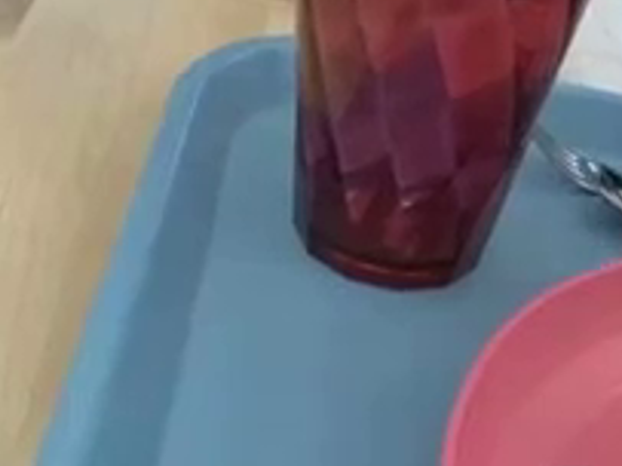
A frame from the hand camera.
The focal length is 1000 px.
- Give me the range from the camera to point (363, 90).
- 299 millimetres
- What's the z-distance of point (562, 145) from the camera?
- 429 millimetres
- How distant is point (562, 145) from point (543, 415)?
- 184 millimetres
- What's farther from the viewpoint: point (111, 185) or point (620, 277)?
- point (111, 185)
- Quick one: depth of point (577, 326)?
- 289 millimetres
